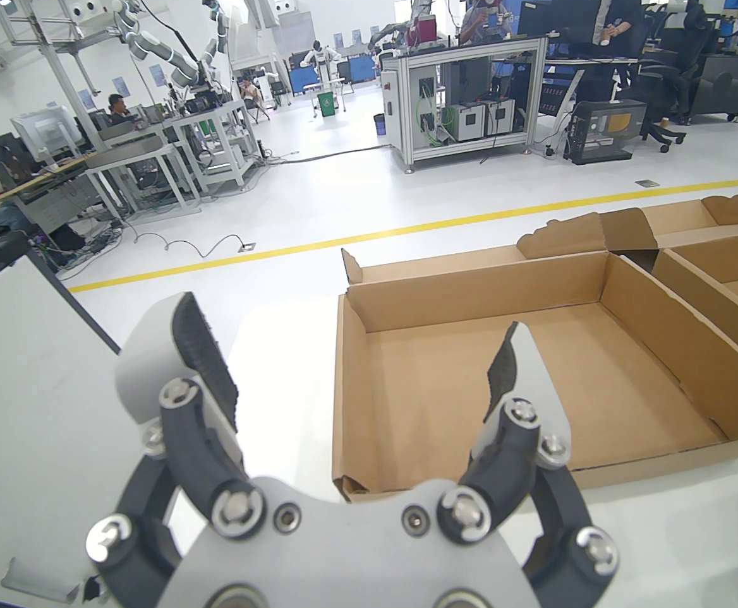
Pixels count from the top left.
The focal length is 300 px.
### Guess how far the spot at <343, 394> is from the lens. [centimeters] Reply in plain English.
Relative to the camera, the spot at <343, 394> sits at a depth of 24.4 cm.

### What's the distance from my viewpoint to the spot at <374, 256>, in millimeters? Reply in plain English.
The spot at <374, 256> appears at a camera distance of 1965 mm.

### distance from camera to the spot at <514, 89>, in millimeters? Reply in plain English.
In this image, the depth of the spot at <514, 89> is roughly 2938 mm.

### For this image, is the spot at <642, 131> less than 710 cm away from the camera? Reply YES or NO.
YES

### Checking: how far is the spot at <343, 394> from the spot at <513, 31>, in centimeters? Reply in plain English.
As the crow flies, the spot at <343, 394> to the spot at <513, 31> is 397.1 cm.

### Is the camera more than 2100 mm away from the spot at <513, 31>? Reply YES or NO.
YES

